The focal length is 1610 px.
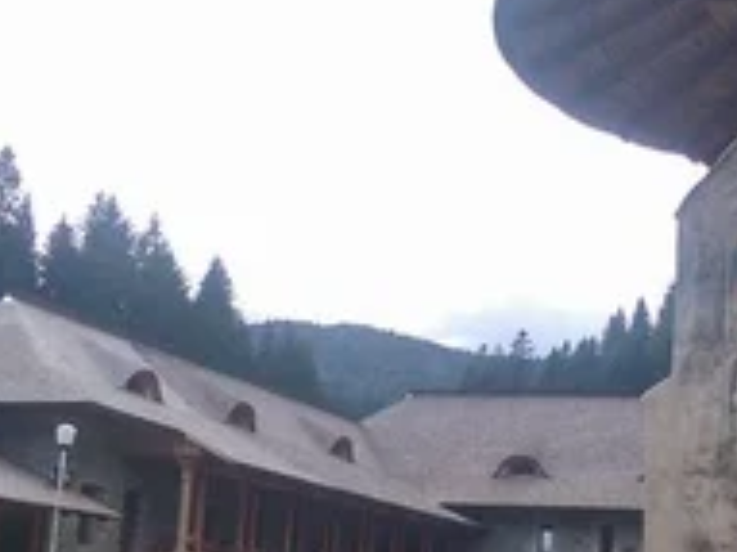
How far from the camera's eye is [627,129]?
18701mm

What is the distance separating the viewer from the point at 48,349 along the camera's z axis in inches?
1413

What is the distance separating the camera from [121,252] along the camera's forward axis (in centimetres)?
7352

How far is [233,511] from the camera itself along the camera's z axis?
129 ft

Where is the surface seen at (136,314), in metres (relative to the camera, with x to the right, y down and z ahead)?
(-9.99, 1.69, 70.03)

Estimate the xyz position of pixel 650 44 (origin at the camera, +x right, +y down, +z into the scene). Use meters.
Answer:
(3.00, -2.46, 17.05)

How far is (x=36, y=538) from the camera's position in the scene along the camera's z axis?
33700 millimetres

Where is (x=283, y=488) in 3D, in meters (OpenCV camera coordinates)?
(-2.03, 5.11, 38.66)

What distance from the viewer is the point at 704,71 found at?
1739 cm

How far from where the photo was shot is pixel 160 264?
74.0 m

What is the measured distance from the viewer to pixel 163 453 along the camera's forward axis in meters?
35.4

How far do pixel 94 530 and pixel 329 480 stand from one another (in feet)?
25.0

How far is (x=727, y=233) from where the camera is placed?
45.4 ft
